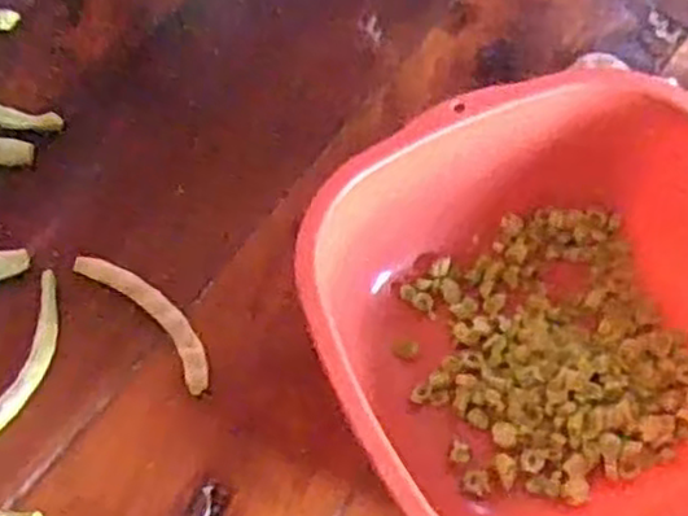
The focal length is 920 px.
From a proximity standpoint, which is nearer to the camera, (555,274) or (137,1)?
(555,274)

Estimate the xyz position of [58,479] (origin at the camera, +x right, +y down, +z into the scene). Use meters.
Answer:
(-0.173, 0.134, 0.543)

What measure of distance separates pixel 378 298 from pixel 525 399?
11.0 centimetres

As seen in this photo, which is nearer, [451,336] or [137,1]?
[451,336]

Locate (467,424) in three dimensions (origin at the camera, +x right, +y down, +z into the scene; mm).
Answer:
(75, 103, 560)

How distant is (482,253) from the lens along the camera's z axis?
1.980 feet

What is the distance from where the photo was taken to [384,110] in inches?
26.02

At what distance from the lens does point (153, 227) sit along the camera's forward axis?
609mm

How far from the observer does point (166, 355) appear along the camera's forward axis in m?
0.567

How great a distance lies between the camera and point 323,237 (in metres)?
0.502

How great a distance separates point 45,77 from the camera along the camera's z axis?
668 millimetres

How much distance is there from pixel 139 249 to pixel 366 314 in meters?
0.155

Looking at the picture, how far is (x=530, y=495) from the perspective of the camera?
541 millimetres

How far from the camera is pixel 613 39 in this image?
2.217 feet

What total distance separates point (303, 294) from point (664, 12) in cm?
37.7

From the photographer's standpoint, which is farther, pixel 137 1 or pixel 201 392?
pixel 137 1

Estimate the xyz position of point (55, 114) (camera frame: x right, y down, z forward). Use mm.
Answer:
(-202, -98, 653)

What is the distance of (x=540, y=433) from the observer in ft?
1.803

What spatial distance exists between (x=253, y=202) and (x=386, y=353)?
13.9 cm

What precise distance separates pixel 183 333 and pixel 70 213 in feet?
0.389

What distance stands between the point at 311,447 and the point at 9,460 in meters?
0.184
